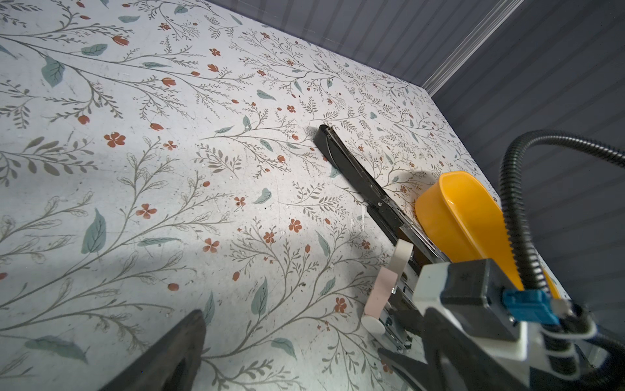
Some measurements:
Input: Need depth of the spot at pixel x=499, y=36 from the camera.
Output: about 26.0 in
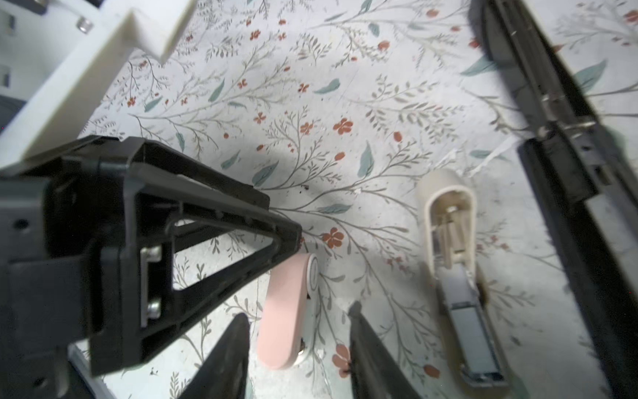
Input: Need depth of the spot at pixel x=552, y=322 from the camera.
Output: about 5.7 in
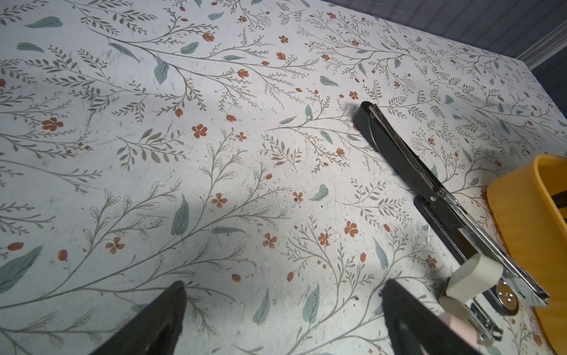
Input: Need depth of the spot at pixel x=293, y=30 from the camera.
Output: about 13.4 in
